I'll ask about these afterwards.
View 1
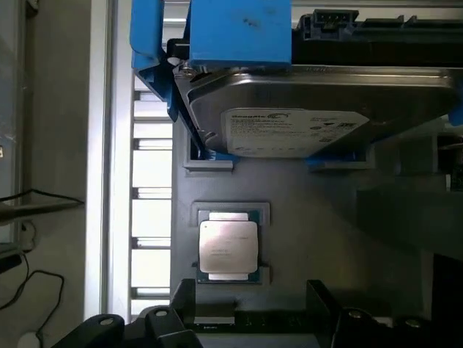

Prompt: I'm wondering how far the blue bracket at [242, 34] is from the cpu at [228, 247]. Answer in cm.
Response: 15.9 cm.

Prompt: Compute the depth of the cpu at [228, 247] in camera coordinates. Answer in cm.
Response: 20.4 cm.

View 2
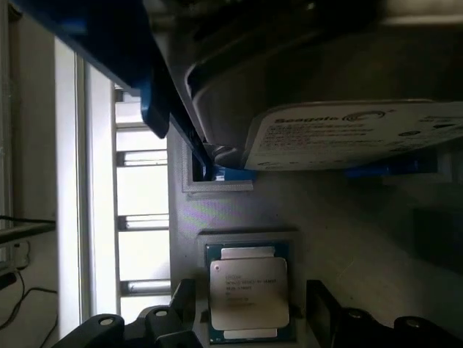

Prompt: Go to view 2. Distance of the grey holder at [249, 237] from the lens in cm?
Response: 15.8 cm.

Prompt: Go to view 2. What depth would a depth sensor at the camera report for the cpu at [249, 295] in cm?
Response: 15.1 cm.

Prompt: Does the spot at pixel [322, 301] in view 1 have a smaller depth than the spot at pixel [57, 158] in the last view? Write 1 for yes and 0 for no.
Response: 1

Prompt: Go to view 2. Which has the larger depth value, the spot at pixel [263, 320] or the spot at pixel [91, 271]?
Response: The spot at pixel [91, 271].

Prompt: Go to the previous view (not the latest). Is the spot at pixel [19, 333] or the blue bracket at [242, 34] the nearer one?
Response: The blue bracket at [242, 34].

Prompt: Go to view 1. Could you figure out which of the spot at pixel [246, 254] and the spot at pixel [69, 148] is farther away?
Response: The spot at pixel [69, 148].

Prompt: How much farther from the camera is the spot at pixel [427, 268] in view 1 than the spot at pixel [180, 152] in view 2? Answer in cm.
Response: 4.8 cm.

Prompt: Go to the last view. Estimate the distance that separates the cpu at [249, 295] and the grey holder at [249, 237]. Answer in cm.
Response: 3.0 cm.

